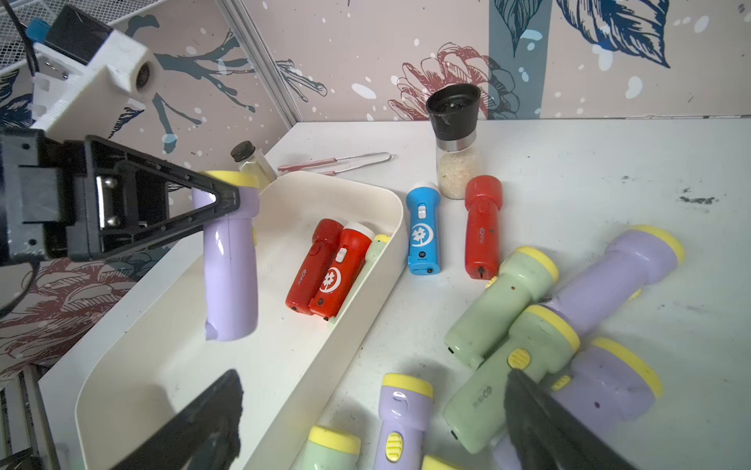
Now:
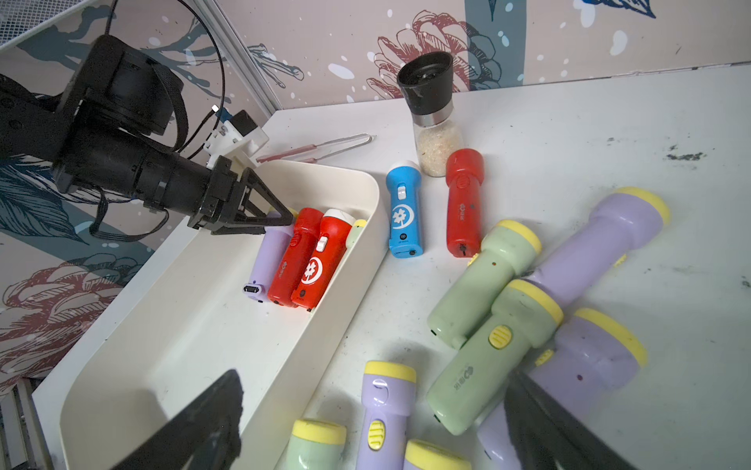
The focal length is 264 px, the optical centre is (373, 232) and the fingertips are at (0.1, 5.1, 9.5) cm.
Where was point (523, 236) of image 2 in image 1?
[542, 263]
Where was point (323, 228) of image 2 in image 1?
[343, 239]
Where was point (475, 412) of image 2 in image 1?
[493, 432]
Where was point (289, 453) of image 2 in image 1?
[305, 458]
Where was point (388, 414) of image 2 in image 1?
[405, 427]
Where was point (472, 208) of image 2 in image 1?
[492, 233]
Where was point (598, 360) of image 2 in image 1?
[615, 390]
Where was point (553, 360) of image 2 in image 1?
[570, 386]
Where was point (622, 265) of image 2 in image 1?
[637, 299]
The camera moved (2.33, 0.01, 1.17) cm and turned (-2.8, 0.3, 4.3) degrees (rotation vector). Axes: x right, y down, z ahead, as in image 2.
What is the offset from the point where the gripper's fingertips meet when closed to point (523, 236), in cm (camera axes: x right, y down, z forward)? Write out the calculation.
Same point in image 1: (542, 263)
Lens distortion: small
Corrected for the turn = (542, 263) rotated by (2.8, -0.3, -4.3) degrees = (541, 237)
Disparity in x = 541 - 523 = 18 px
Pixels from centre = 541 - 373 = 168 px
Depth = (focal length * move right - pixels from centre * move ahead) / disparity = (264 * 2.33 - 168 * 1.17) / 18 = (615.12 - 196.56) / 18 = 418.56 / 18 = 23.3 cm
Right of the camera = (x - centre x) * depth / focal length = (523 - 373) * 23.3 / 264 = 13.2 cm
Down from the camera = (y - centre y) * depth / focal length = (236 - 232) * 23.3 / 264 = 0.4 cm
From the fingertips = (right, down, depth) - fingertips = (13.2, 0.4, 23.3) - (0.1, 5.1, 9.5) = (13.1, -4.7, 13.8) cm
Between the fingers? no
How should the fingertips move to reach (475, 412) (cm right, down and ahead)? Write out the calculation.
Same point in image 1: (493, 432)
Lens distortion: small
Corrected for the turn = (493, 432) rotated by (2.8, -0.3, -4.3) degrees = (501, 403)
Disparity in x = 501 - 475 = 26 px
Pixels from centre = 501 - 373 = 128 px
Depth = (focal length * move right - pixels from centre * move ahead) / disparity = (264 * 2.33 - 128 * 1.17) / 26 = (615.12 - 149.76) / 26 = 465.36 / 26 = 17.9 cm
Right of the camera ≈ 7.0 cm
Down from the camera ≈ 11.4 cm
From the fingertips = (right, down, depth) - fingertips = (7.0, 11.4, 17.9) - (0.1, 5.1, 9.5) = (6.9, 6.3, 8.4) cm
Between the fingers? no
